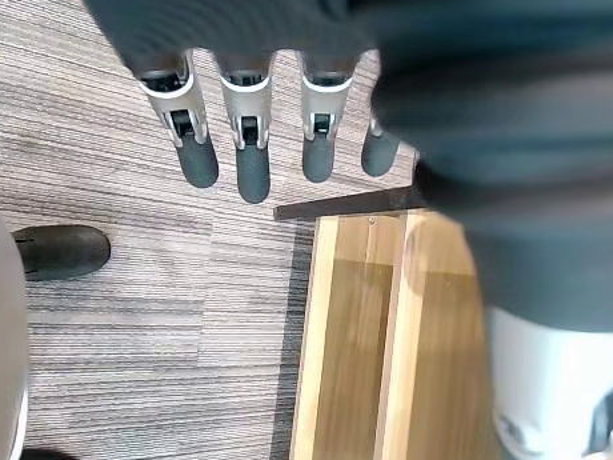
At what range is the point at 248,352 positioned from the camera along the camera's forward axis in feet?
1.980

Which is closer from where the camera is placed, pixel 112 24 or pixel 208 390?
pixel 112 24

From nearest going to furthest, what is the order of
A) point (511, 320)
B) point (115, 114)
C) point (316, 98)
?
point (511, 320)
point (316, 98)
point (115, 114)

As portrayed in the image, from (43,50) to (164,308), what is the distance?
352mm

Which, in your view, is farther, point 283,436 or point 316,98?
point 283,436

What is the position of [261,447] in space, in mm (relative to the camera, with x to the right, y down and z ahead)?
(-71, 344, 617)

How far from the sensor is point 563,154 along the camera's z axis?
53 millimetres

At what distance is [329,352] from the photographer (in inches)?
22.09

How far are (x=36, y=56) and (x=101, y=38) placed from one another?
0.265 feet

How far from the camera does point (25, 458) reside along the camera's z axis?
0.444m

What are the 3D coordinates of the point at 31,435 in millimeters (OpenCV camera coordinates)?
(-338, 252, 456)

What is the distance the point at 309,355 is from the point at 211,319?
152 millimetres

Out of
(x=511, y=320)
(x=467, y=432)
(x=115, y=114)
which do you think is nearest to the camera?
(x=511, y=320)

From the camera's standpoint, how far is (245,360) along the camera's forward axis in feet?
1.972

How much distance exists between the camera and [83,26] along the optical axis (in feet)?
1.598

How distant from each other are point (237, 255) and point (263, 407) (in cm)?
24.6

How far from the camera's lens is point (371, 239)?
57.9 centimetres

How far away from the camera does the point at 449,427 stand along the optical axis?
40.3 centimetres

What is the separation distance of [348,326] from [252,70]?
1.657 feet

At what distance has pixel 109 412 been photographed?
0.502 m

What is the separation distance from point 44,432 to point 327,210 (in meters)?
0.448

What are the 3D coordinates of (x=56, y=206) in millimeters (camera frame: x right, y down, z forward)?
(-308, -30, 473)

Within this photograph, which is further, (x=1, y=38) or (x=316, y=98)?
(x=1, y=38)
